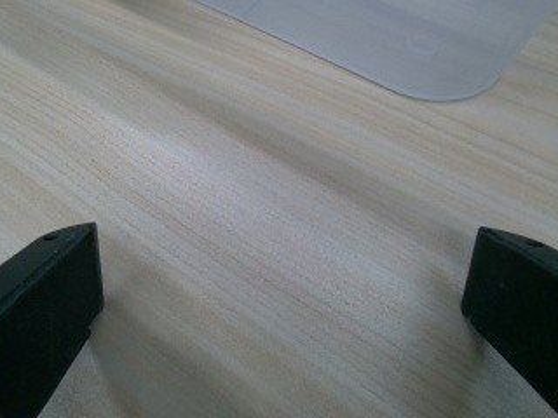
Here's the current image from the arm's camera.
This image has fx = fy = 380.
How far is the spot at (455, 229) from me, looking through this camera (m)? 0.110 m
Range to the spot at (461, 269) (m)? 0.105 m
depth from camera for the spot at (381, 201)
Measure in m. 0.112 m
Which is the far one, the spot at (433, 352) or the spot at (513, 176)? the spot at (513, 176)
